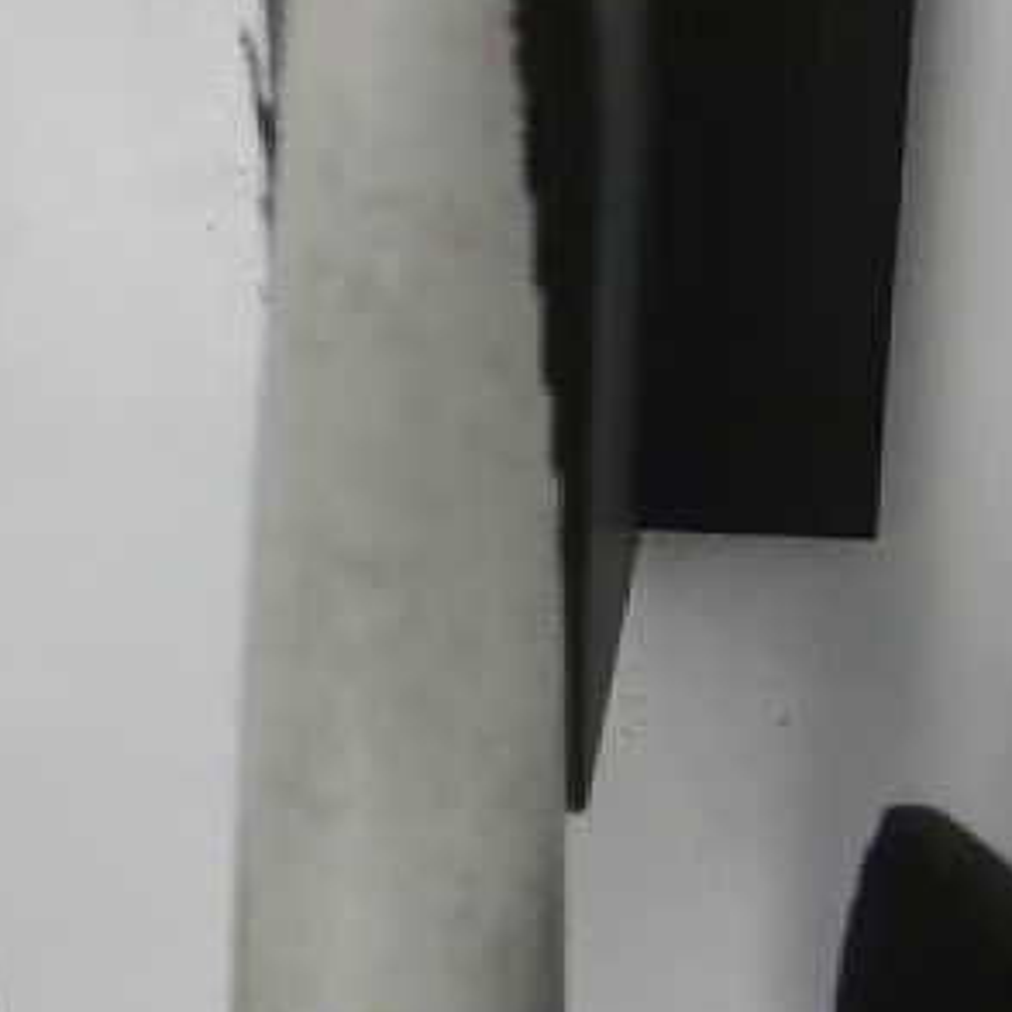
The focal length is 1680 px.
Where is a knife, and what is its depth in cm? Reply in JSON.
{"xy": [387, 882], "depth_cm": 8.6}
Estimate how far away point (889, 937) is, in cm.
11.1
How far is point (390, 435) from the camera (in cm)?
8.5
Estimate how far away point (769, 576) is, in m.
0.224
